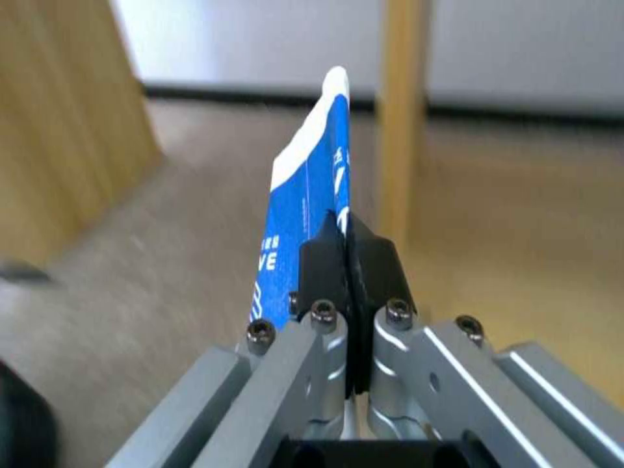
<question>What's the depth of pixel column 440, row 216 in this frame (inches)?</question>
<answer>About 18.0 inches.</answer>
<question>Between pixel column 62, row 125 and pixel column 41, row 77, what's the distance (inches)?</question>
<answer>About 2.8 inches.</answer>
<question>which is nearer, pixel column 160, row 359 or pixel column 178, row 213</question>
<answer>Pixel column 160, row 359.</answer>
